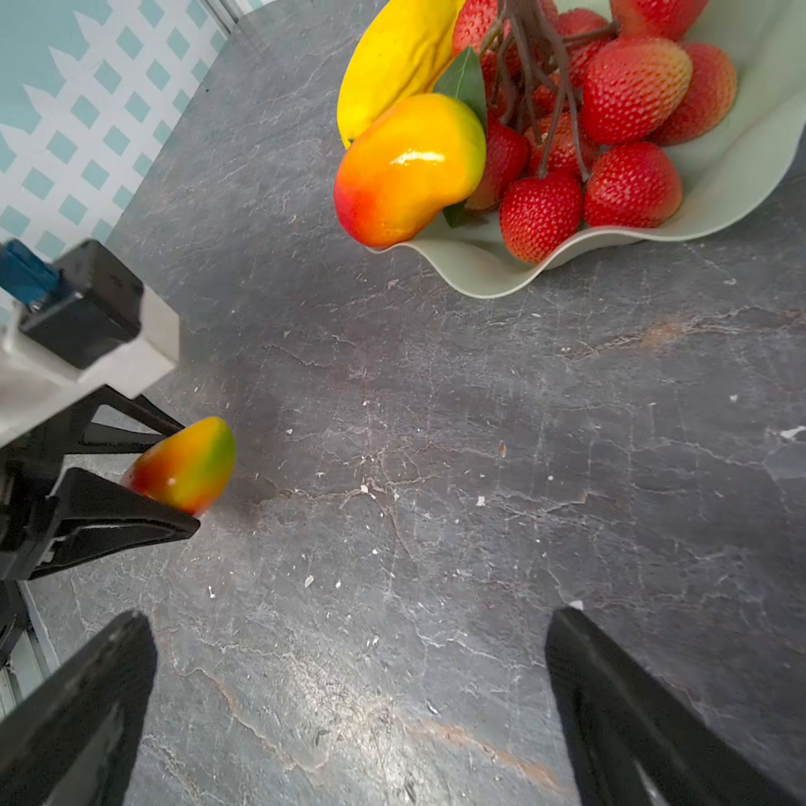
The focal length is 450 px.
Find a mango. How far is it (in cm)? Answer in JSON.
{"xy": [412, 166], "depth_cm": 18.7}
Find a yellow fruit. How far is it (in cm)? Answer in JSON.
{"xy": [403, 54], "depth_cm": 22.9}
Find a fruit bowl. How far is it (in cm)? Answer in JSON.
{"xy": [792, 43], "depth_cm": 18.1}
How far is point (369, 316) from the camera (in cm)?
30.1
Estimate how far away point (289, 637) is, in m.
0.240
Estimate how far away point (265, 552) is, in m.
0.271
